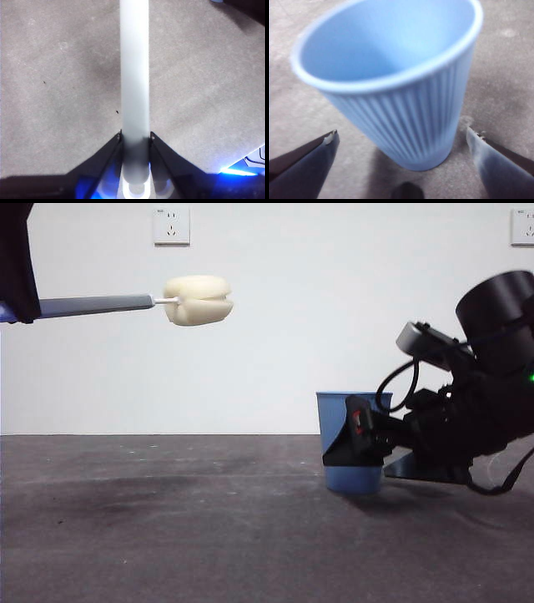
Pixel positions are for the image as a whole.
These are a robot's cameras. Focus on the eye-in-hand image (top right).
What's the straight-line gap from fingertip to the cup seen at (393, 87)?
0.081 m

